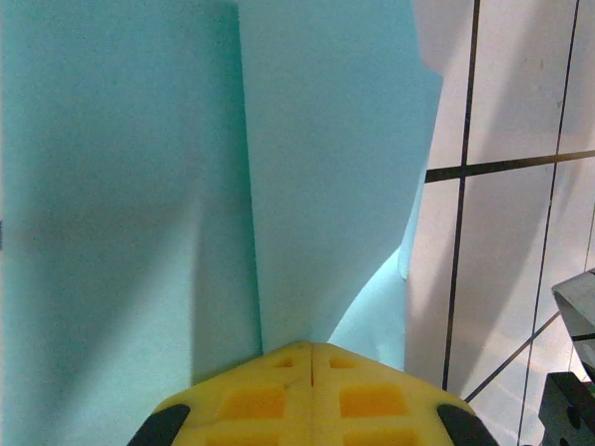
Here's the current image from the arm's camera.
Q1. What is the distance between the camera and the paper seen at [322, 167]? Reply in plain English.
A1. Roughly 3.5 inches from the viewpoint.

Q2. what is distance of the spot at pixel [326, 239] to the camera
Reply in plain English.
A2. Its depth is about 3.7 inches.

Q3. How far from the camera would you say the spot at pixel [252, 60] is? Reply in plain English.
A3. Around 2.8 inches.

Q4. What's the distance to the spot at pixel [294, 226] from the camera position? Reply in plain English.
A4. It's about 3.4 inches away.

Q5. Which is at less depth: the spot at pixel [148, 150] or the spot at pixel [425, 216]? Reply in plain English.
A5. I'd say the spot at pixel [148, 150].

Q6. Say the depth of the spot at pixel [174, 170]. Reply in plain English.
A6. Depth: 2.6 inches.

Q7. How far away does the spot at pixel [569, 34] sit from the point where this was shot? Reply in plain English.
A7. The camera is 7.1 inches from the spot at pixel [569, 34].

